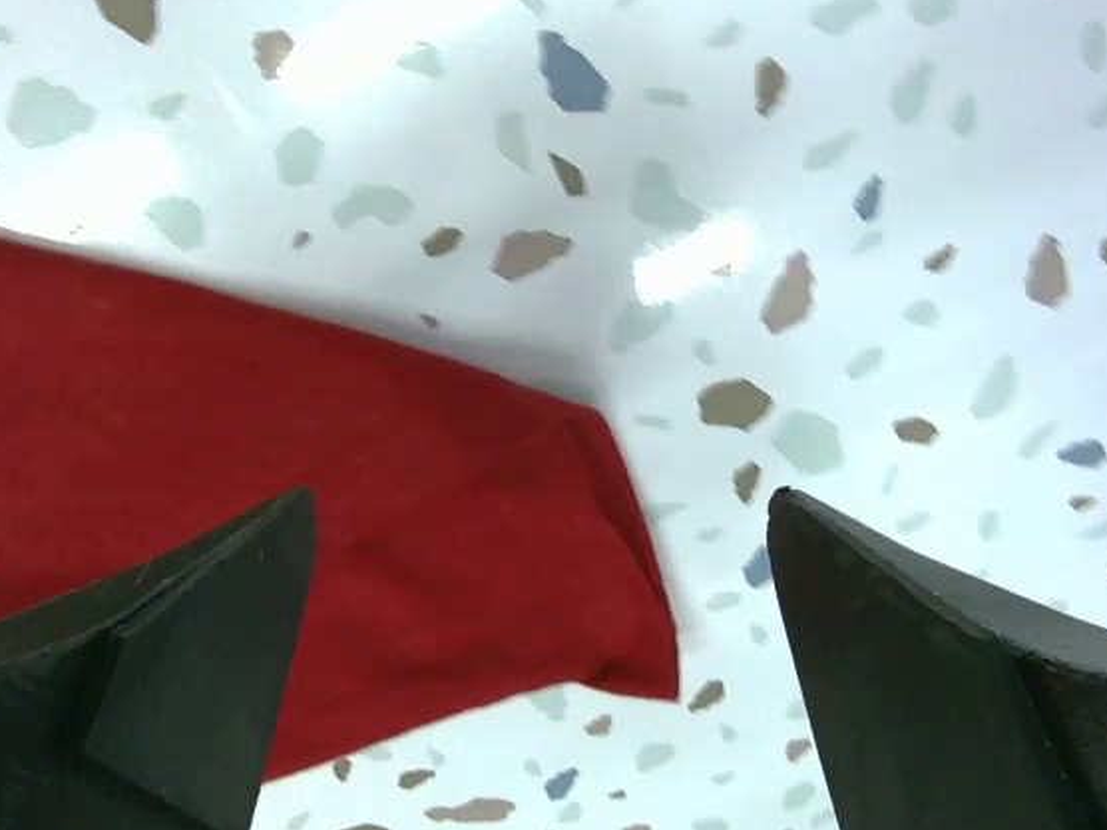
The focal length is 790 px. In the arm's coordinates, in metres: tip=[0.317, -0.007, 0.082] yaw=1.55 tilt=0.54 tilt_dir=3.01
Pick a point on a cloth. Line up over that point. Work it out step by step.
Cloth: at (96, 413)
Where the gripper would land: (526, 401)
Error right in the image ≈ -0.114 m
Error up in the image ≈ 0.000 m
Image right, in the arm's axes = (cos(yaw), sin(yaw)) = (cos(1.55), sin(1.55)) = (0.021, 1.000)
Image up, in the arm's axes = (-sin(yaw), cos(yaw)) = (-1.000, 0.021)
Move = error right × image right + error up × image up = -0.114 × (0.021, 1.000) + 0.000 × (-1.000, 0.021) = (-0.002, -0.114) m
Target = tip + move = (0.317, -0.007) + (-0.002, -0.114) = (0.315, -0.121) m
Distance to move = √((-0.002)² + (-0.114)²) = 0.114 m
Lined up to begin with (within 0.02 m)? 0.114 ≥ 0.02, so no
